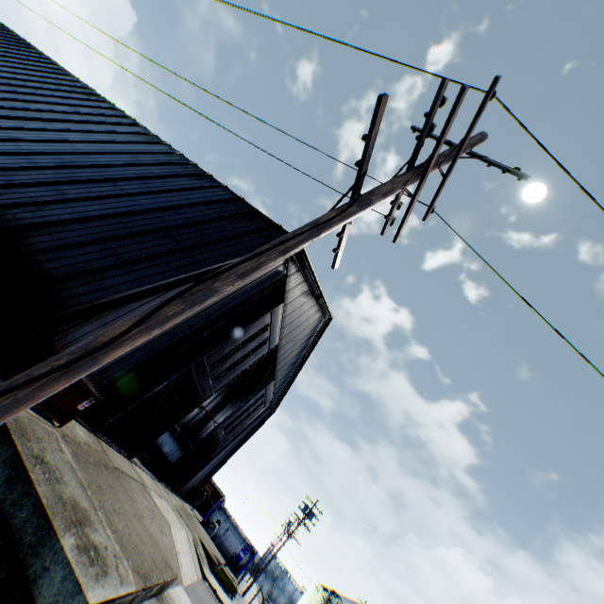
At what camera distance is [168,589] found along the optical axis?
986 cm

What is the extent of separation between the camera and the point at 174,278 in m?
9.89

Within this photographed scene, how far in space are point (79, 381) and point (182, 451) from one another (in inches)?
891

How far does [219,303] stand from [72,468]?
24.3 ft

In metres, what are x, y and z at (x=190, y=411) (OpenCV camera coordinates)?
(-6.41, 6.25, 17.31)

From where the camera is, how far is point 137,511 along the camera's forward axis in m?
10.1

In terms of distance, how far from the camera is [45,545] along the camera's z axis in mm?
4742

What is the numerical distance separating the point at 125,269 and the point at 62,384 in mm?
8908

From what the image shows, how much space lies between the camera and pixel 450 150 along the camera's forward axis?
4.99 meters

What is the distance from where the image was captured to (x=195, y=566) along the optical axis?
648 inches

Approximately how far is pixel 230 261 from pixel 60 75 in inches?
972

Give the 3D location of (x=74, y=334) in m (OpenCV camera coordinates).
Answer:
(-6.69, 0.96, 8.87)

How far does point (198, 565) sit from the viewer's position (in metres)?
17.3

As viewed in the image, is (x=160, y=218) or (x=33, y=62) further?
(x=33, y=62)

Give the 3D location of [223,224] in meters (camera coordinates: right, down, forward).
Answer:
(-3.52, -3.47, 13.48)

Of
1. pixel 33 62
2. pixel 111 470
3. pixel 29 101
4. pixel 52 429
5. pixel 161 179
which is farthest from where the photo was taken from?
pixel 33 62

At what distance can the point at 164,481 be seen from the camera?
69.8ft

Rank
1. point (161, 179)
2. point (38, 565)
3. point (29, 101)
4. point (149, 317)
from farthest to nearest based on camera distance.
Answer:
1. point (29, 101)
2. point (161, 179)
3. point (38, 565)
4. point (149, 317)

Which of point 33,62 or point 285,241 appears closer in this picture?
point 285,241

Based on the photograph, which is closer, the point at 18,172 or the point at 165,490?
the point at 18,172

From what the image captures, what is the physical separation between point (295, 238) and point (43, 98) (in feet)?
82.1

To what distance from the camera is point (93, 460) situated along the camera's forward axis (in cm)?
945

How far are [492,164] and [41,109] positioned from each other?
22.8 m
